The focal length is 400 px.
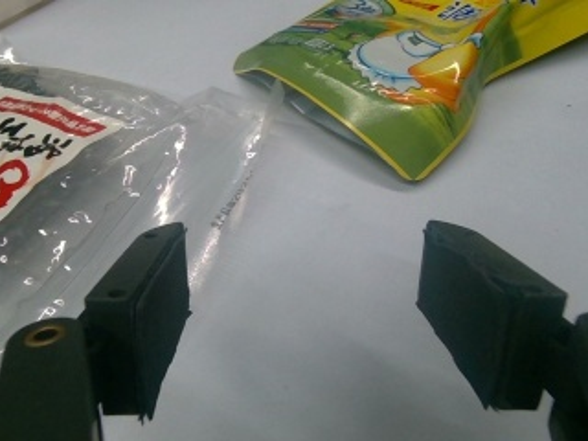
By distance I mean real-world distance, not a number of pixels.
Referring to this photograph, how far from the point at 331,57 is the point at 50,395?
177 millimetres

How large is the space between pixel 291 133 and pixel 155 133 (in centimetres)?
7.0

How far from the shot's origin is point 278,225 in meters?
0.162

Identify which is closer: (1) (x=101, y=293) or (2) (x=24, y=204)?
(1) (x=101, y=293)

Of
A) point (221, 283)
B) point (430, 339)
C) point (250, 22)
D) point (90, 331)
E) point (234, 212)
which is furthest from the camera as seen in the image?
point (250, 22)

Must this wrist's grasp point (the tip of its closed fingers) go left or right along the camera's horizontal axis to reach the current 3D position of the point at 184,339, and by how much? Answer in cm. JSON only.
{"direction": "left", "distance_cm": 4.0}

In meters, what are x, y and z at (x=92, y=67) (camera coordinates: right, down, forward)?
(-0.141, -0.107, 0.270)

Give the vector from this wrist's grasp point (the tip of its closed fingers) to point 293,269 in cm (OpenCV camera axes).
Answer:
(-0.3, 1.2, 3.6)

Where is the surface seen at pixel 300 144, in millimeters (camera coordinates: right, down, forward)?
(3, -37, 192)

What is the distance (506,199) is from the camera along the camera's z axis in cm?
15.7

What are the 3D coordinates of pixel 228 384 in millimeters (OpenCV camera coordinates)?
(-21, 51, 123)

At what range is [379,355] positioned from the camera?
0.125 m

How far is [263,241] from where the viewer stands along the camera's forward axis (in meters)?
0.158

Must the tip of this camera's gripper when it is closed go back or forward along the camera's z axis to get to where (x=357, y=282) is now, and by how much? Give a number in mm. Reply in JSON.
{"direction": "forward", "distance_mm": 29}

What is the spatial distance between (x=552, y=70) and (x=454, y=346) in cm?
18.0

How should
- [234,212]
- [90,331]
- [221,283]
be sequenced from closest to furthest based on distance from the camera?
[90,331] → [221,283] → [234,212]

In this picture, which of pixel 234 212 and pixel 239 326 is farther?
pixel 234 212

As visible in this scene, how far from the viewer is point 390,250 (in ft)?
0.487

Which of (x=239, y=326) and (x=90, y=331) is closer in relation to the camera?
(x=90, y=331)

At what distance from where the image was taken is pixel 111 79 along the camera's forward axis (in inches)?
9.70

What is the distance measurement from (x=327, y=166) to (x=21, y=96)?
0.172m

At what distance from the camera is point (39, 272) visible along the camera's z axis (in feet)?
0.488

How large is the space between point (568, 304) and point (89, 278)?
0.554 ft

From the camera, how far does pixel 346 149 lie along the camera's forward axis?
0.607 ft

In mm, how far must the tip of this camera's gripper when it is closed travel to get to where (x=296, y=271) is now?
37

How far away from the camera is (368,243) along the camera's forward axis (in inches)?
5.97

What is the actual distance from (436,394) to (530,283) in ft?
0.199
